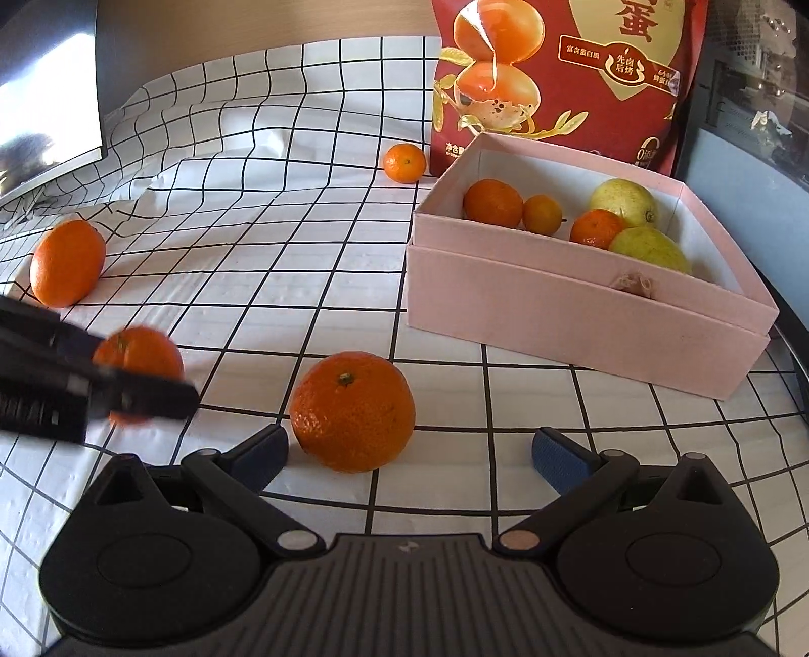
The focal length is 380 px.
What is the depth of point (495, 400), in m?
0.175
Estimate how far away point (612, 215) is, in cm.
23.4
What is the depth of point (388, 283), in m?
0.242
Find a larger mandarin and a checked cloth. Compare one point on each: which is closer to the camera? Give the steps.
Larger mandarin: pixel (353, 411), depth ≈ 12.6 cm
Checked cloth: pixel (283, 253), depth ≈ 27.4 cm
Depths: 12.6 < 27.4
Closer: larger mandarin
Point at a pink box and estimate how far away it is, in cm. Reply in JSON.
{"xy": [582, 314], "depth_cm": 16.6}
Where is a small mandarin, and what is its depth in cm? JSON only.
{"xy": [405, 163], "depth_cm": 35.0}
